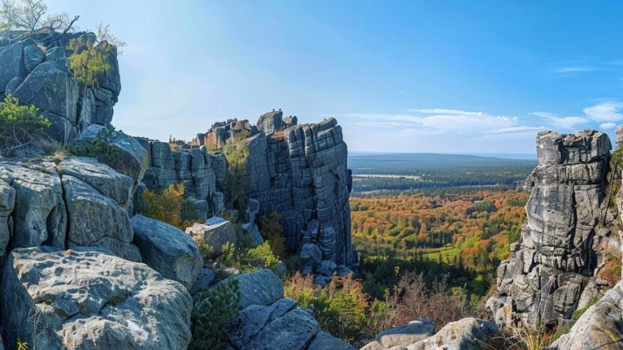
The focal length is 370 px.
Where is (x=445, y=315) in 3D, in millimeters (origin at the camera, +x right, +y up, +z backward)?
(5673, -5989, -15903)

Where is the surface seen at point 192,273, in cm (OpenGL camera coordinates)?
(-338, -277, -1029)

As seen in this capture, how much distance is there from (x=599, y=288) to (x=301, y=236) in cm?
2891

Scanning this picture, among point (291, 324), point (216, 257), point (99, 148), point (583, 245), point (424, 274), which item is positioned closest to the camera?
point (291, 324)

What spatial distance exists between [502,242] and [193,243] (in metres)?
75.3

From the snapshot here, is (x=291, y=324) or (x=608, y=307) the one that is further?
(x=291, y=324)

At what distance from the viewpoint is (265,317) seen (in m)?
10.1

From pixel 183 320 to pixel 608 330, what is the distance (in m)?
6.61

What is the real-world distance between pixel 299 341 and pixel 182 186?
22.1m

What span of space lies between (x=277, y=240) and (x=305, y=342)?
110ft

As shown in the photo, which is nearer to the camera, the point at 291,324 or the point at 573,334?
the point at 573,334

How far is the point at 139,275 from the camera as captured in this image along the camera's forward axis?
7375 millimetres

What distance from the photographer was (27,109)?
426 inches

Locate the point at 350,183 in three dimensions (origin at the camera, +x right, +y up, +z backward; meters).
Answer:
(5.38, -1.21, -52.72)

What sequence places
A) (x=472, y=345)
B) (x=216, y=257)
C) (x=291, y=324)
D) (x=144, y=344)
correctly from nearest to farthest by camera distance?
(x=472, y=345) → (x=144, y=344) → (x=291, y=324) → (x=216, y=257)

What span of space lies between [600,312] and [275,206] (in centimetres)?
4286

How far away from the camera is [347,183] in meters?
51.4

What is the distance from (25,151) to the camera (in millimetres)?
10214

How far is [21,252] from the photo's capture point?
699 centimetres

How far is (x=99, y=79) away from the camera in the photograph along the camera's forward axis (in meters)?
29.3

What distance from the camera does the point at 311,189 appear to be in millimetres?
46688

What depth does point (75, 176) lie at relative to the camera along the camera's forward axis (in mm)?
9362
